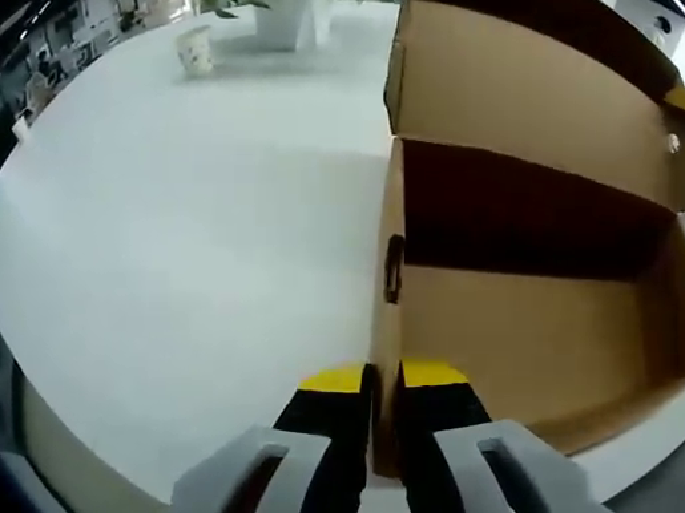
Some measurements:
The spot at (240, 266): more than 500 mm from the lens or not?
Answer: no
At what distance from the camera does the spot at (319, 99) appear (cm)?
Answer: The depth is 30.8 cm.
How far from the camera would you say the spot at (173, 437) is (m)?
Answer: Roughly 0.140 m from the viewpoint.
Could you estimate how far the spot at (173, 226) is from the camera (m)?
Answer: Approximately 0.219 m.
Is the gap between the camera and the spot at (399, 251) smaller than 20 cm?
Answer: yes
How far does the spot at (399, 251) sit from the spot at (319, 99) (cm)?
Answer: I get 28.2 cm.
